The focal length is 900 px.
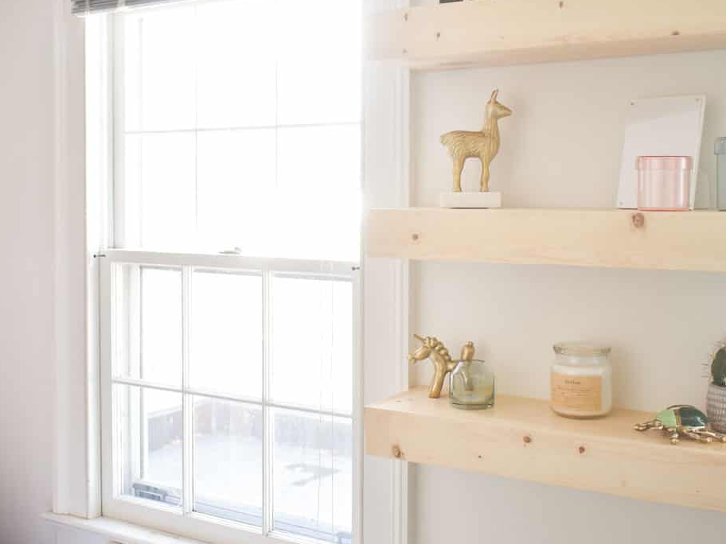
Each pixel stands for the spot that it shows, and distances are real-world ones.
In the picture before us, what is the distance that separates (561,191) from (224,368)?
117 cm

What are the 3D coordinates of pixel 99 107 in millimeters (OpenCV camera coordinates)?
(-866, -539, 2880)

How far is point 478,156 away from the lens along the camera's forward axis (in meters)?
2.14

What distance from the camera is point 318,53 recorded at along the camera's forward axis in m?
2.49

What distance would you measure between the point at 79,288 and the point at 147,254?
0.99 ft

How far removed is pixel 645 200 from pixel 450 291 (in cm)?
61

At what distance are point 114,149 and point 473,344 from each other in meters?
1.41

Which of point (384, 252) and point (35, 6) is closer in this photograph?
point (384, 252)

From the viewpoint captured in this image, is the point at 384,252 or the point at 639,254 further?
the point at 384,252

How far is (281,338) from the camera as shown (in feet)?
8.59

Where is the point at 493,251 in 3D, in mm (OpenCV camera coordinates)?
(284, -46, 1988)

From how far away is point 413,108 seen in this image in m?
2.33

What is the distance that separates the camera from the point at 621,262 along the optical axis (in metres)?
1.84

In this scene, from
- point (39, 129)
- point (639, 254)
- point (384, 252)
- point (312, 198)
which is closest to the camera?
point (639, 254)

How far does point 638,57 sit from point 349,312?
3.27 feet

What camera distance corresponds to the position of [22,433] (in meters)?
3.12

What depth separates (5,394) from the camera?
10.4 feet

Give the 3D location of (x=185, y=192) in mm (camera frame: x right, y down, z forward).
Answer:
(-560, -249, 2788)

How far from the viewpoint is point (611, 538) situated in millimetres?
2154

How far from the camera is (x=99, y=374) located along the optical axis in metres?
2.96

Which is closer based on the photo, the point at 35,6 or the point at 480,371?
the point at 480,371

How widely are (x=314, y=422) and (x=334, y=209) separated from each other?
2.01 ft

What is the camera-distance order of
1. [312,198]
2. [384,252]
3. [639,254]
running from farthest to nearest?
1. [312,198]
2. [384,252]
3. [639,254]
